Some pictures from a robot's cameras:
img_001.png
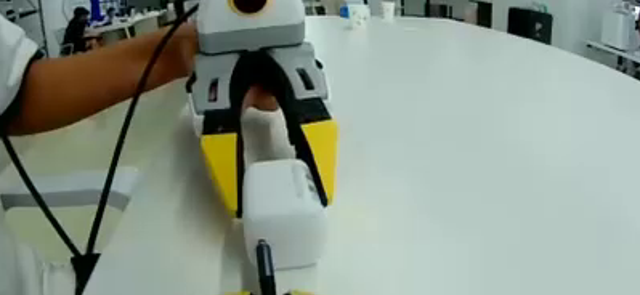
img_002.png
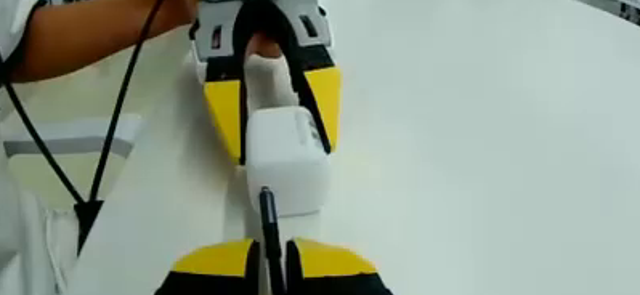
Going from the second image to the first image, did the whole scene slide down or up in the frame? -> down
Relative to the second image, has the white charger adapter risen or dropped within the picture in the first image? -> dropped
